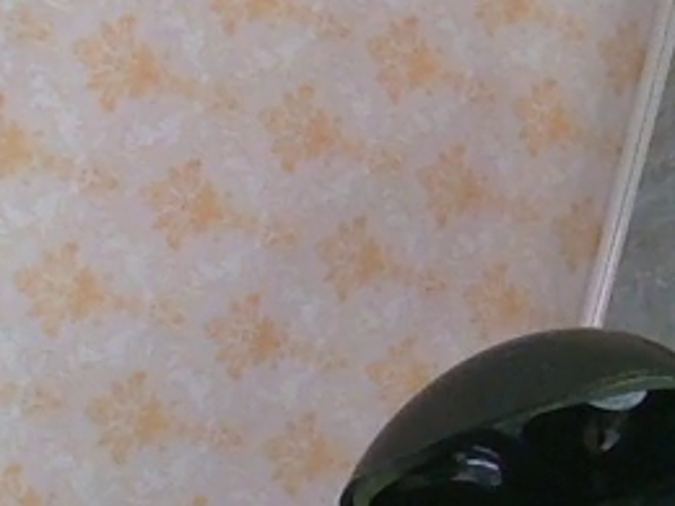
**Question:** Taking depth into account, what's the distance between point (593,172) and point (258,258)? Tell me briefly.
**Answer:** 28.4 cm

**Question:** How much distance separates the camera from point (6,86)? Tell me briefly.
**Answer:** 62.0 cm, roughly.

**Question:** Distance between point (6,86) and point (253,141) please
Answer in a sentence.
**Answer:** My estimate is 15.6 cm.

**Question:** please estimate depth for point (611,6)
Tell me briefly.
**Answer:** Looks like 80.1 cm.

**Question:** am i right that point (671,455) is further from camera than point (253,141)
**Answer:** No

